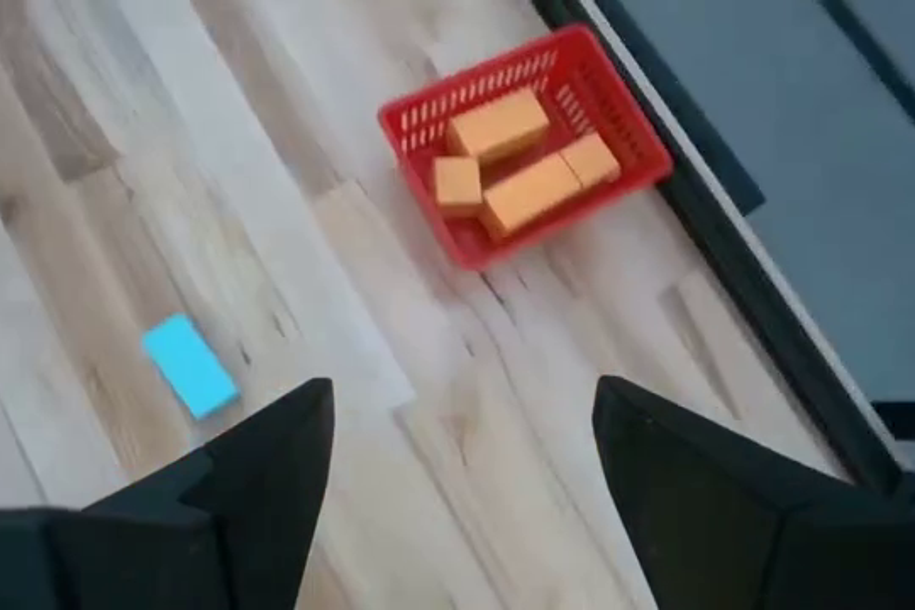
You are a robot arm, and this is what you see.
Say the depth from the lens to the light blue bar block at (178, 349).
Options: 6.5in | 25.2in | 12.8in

12.8in

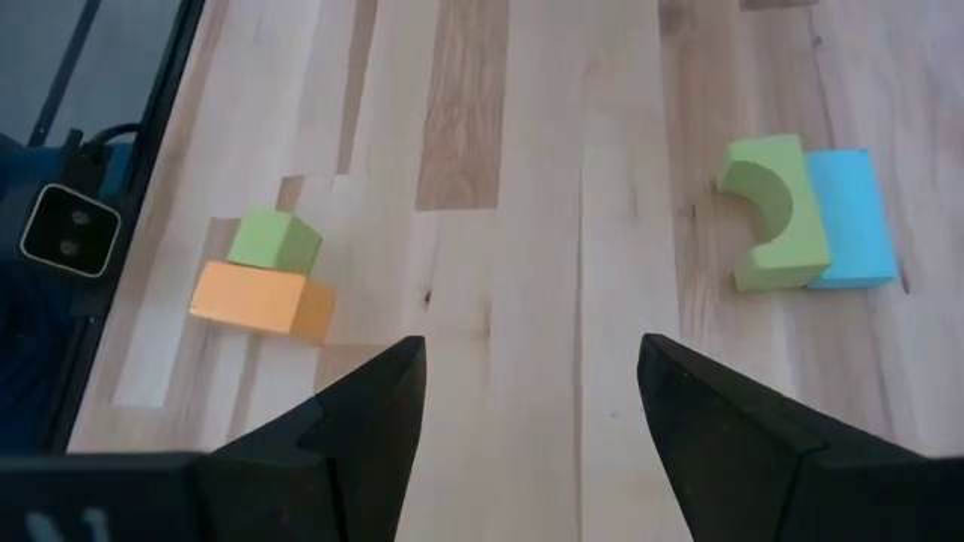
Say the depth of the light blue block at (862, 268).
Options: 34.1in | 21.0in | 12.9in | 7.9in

7.9in

